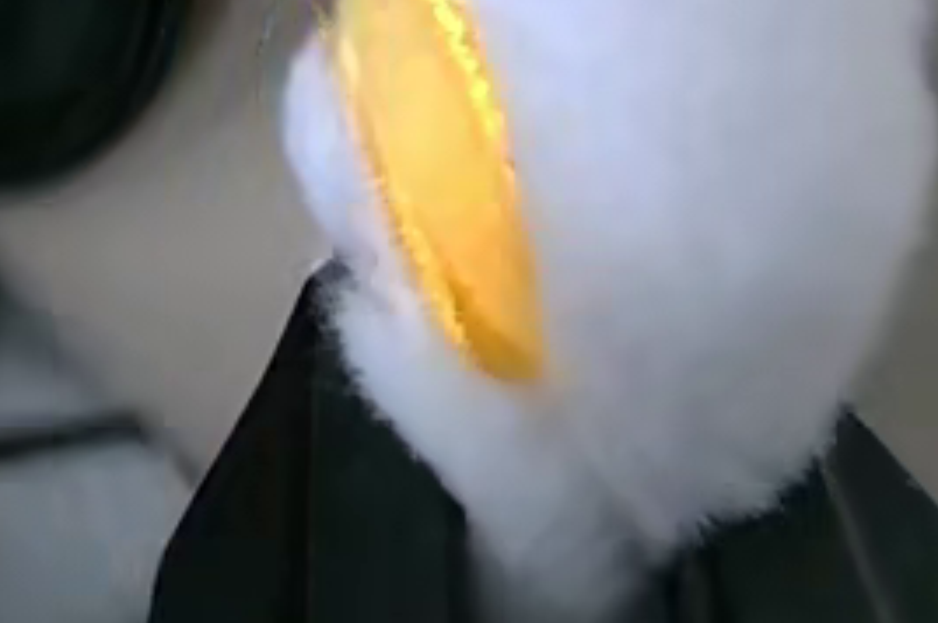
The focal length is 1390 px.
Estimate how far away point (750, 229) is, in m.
0.061
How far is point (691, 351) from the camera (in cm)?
6.1
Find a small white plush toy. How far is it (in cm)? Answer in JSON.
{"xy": [610, 127], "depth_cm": 6.0}
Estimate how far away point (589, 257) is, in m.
0.060
